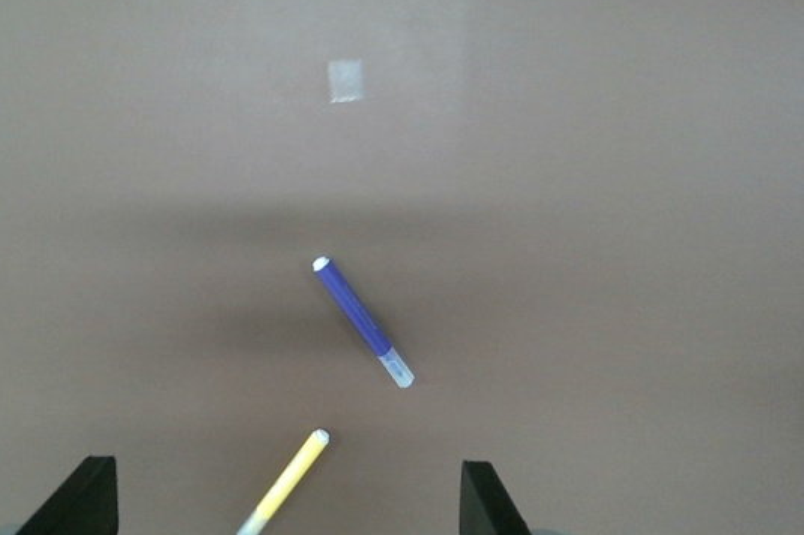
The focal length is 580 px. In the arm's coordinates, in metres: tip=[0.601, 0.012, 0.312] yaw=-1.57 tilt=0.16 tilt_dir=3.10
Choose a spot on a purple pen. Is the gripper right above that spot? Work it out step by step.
Purple pen: at (325, 268)
Where the gripper would land: (316, 233)
Gap right in the image ≈ 0.007 m
Gap up in the image ≈ -0.028 m
Image right, in the arm's axes = (cos(yaw), sin(yaw)) = (cos(-1.57), sin(-1.57)) = (0.001, -1.000)
Image up, in the arm's axes = (-sin(yaw), cos(yaw)) = (1.000, 0.001)
Move = gap right × image right + gap up × image up = 0.007 × (0.001, -1.000) + (-0.028) × (1.000, 0.001) = (-0.028, -0.007) m
Goal = tip + move = (0.601, 0.012) + (-0.028, -0.007) = (0.573, 0.005) m
Distance to move = √((-0.028)² + (-0.007)²) = 0.029 m
Lined up (within 0.02 m)? 0.029 ≥ 0.02, so no
